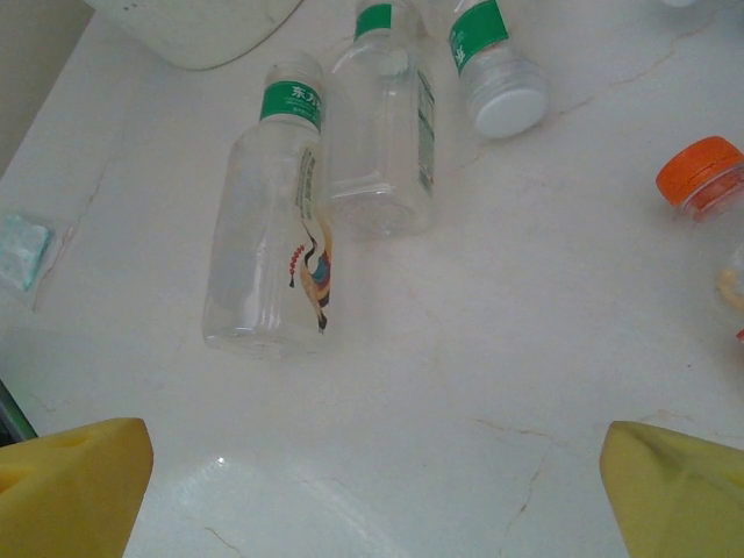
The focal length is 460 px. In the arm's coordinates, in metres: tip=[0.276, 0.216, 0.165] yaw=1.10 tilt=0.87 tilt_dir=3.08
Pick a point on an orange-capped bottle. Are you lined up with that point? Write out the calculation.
Orange-capped bottle: at (701, 171)
Spot straight below the gripper: (506, 432)
Offset right in the picture ≈ 0.092 m
Offset up in the picture ≈ 0.101 m
Picture right, in the arm's axes = (cos(yaw), sin(yaw)) = (cos(1.10), sin(1.10)) = (0.454, 0.891)
Picture up, in the arm's axes = (-sin(yaw), cos(yaw)) = (-0.891, 0.454)
Move = offset right * picture right + offset up * picture up = 0.092 * (0.454, 0.891) + 0.101 * (-0.891, 0.454) = (-0.048, 0.128) m
New position = tip + move = (0.276, 0.216) + (-0.048, 0.128) = (0.228, 0.344) m
Length of the move = sqrt((-0.048)^2 + 0.128^2) = 0.137 m
Lined up (within 0.02 m)? 0.137 >= 0.02, so no
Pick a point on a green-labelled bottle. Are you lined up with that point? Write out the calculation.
Green-labelled bottle: at (270, 244)
Spot straight below the gripper: (506, 432)
Offset right in the picture ≈ -0.102 m
Offset up in the picture ≈ 0.093 m
Picture right, in the arm's axes = (cos(yaw), sin(yaw)) = (cos(1.10), sin(1.10)) = (0.454, 0.891)
Picture up, in the arm's axes = (-sin(yaw), cos(yaw)) = (-0.891, 0.454)
Move = offset right * picture right + offset up * picture up = -0.102 * (0.454, 0.891) + 0.093 * (-0.891, 0.454) = (-0.129, -0.049) m
New position = tip + move = (0.276, 0.216) + (-0.129, -0.049) = (0.147, 0.167) m
Length of the move = sqrt((-0.129)^2 + (-0.049)^2) = 0.138 m
Lined up (within 0.02 m)? 0.138 >= 0.02, so no
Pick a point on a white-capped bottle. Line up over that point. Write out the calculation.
White-capped bottle: at (494, 70)
Spot straight below the gripper: (506, 432)
Offset right in the picture ≈ 0.018 m (measured in the arm's xy plane; from this camera angle, the point appears left of the landing spot)
Offset up in the picture ≈ 0.173 m
Picture right, in the arm's axes = (cos(yaw), sin(yaw)) = (cos(1.10), sin(1.10)) = (0.454, 0.891)
Picture up, in the arm's axes = (-sin(yaw), cos(yaw)) = (-0.891, 0.454)
Move = offset right * picture right + offset up * picture up = 0.018 * (0.454, 0.891) + 0.173 * (-0.891, 0.454) = (-0.146, 0.095) m
New position = tip + move = (0.276, 0.216) + (-0.146, 0.095) = (0.130, 0.311) m
Length of the move = sqrt((-0.146)^2 + 0.095^2) = 0.174 m
Lined up before the move (within 0.02 m)? 0.174 >= 0.02, so no
